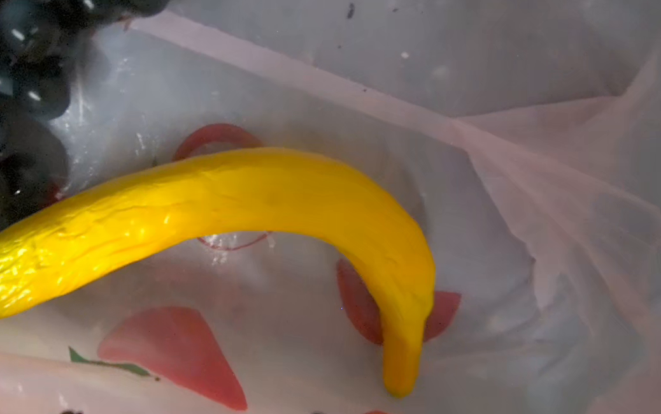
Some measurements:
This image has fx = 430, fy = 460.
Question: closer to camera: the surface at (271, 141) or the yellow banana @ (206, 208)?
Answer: the yellow banana @ (206, 208)

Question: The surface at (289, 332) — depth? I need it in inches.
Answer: 8 in

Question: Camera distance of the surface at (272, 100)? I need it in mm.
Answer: 167 mm

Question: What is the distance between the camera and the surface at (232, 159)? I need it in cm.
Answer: 14 cm

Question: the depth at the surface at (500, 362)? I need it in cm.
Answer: 24 cm

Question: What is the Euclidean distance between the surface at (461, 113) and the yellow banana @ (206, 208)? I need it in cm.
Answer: 12 cm

